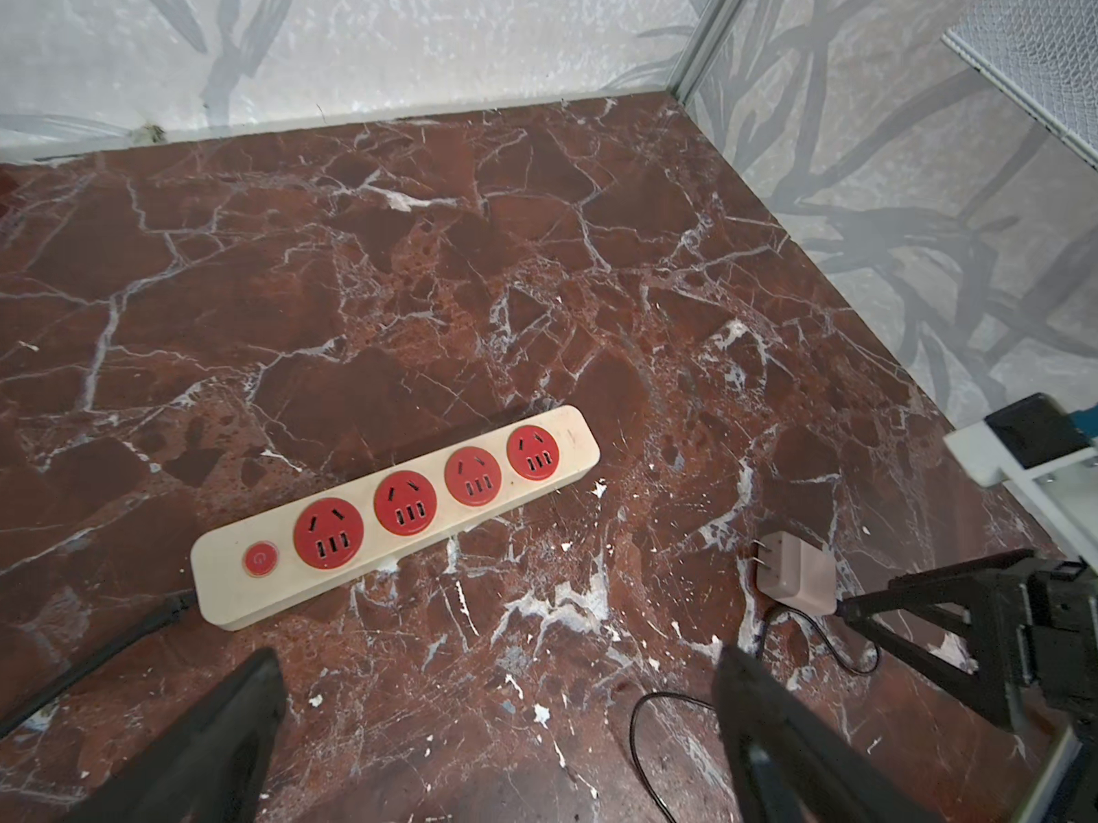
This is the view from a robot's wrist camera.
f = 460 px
For a 3.3 inches opening, is the power strip @ (394, 509) narrow enough?
A) Yes
B) No
A
Please, the length of the power strip @ (394, 509)?
A) 10 inches
B) 58 inches
C) 32 inches
D) 18 inches
A
